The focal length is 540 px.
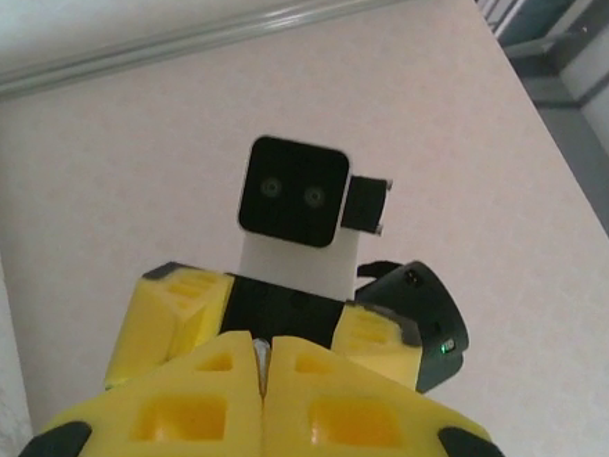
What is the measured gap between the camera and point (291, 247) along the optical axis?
0.733 feet

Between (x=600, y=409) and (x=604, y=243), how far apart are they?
266mm

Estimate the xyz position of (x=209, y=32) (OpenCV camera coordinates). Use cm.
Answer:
(-16.7, -34.6, 93.0)

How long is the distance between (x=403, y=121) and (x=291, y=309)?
0.81 meters

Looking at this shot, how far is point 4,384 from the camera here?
63.1 centimetres

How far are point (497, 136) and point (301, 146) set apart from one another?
846 mm

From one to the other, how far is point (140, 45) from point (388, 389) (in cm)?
94.2

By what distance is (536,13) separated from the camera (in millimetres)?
3109

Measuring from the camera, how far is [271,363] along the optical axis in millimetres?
82

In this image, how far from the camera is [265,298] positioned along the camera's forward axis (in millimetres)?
214

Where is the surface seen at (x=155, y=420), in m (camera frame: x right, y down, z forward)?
(-0.020, 0.025, 0.072)

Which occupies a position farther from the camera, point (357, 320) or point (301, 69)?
point (301, 69)

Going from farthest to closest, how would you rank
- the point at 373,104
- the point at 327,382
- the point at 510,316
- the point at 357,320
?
the point at 373,104
the point at 510,316
the point at 357,320
the point at 327,382

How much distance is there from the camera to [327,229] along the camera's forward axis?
0.22 metres

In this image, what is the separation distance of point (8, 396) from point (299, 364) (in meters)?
0.68

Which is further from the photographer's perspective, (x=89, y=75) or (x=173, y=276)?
(x=89, y=75)

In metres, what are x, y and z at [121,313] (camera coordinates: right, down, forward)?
(-0.273, 0.127, 0.795)

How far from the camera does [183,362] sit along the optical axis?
0.266 feet

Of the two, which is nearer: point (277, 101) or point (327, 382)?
point (327, 382)

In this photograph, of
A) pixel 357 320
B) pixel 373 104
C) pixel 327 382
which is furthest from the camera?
pixel 373 104

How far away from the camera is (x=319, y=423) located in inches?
2.91

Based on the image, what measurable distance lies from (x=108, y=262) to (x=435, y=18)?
0.75 m

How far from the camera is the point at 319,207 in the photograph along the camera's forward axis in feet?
0.72
